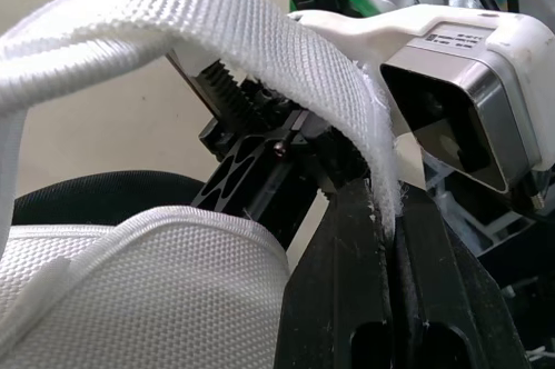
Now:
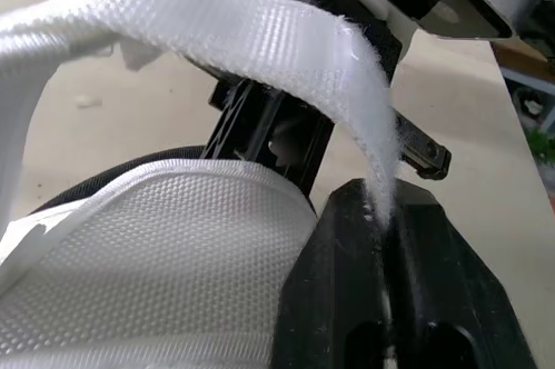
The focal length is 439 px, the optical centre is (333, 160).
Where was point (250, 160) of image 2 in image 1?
[256, 221]
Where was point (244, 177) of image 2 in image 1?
[252, 238]
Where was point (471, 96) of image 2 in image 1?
hidden
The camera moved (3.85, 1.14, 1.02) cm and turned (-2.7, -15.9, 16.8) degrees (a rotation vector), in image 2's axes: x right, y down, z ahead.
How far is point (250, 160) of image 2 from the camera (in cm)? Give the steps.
Match in image 1: (256, 221)
Lens distortion: small
With the camera's turn undone = (256, 221) rotated by (2.7, 15.9, -16.8) degrees = (395, 202)
Disparity in x = 395 - 250 = 145 px
Pixels from centre = 395 - 333 = 62 px
Depth = (focal length × move right - pixels from centre × move ahead) / disparity = (439 × 3.85 - 62 × 1.02) / 145 = (1690.15 - 63.24) / 145 = 1626.91 / 145 = 11.2 cm
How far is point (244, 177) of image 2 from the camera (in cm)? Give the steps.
Match in image 1: (252, 238)
Lens distortion: small
With the camera's turn undone = (252, 238) rotated by (2.7, 15.9, -16.8) degrees = (396, 219)
Disparity in x = 396 - 244 = 152 px
Pixels from centre = 396 - 333 = 63 px
Depth = (focal length × move right - pixels from centre × move ahead) / disparity = (439 × 3.85 - 63 × 1.02) / 152 = (1690.15 - 64.26) / 152 = 1625.89 / 152 = 10.7 cm
